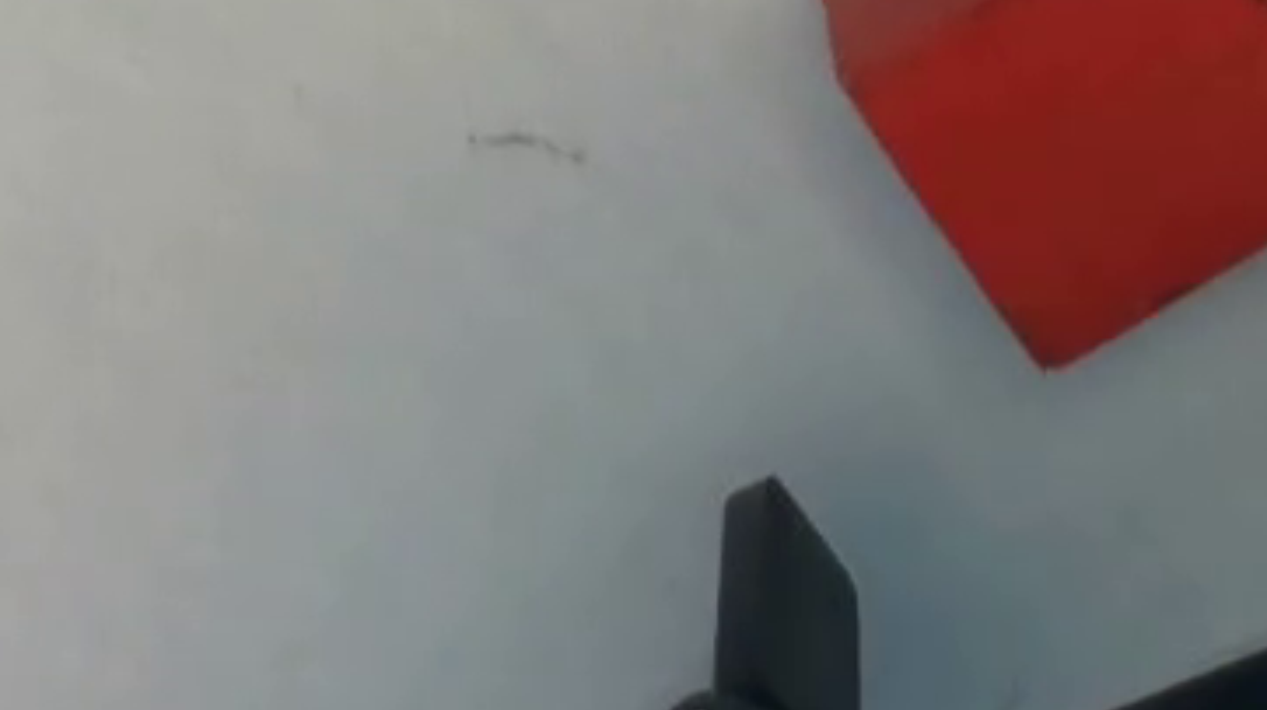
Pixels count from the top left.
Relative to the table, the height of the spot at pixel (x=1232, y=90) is 0.051 m.
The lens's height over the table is 0.286 m.
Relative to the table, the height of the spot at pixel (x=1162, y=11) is 0.051 m.
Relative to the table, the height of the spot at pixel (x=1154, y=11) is 0.051 m.
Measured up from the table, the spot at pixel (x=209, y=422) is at 0.000 m.
